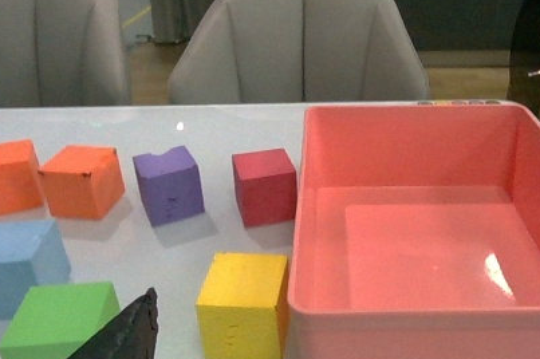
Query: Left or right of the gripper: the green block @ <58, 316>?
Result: left
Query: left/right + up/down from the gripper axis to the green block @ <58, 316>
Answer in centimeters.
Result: left by 19.0, down by 20.3
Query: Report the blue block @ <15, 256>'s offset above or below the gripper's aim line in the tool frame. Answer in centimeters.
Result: down by 20.2
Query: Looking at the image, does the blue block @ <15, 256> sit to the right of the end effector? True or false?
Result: false
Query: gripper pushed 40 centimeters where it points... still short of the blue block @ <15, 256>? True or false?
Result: false
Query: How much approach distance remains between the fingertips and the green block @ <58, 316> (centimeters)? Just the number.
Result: 20.2
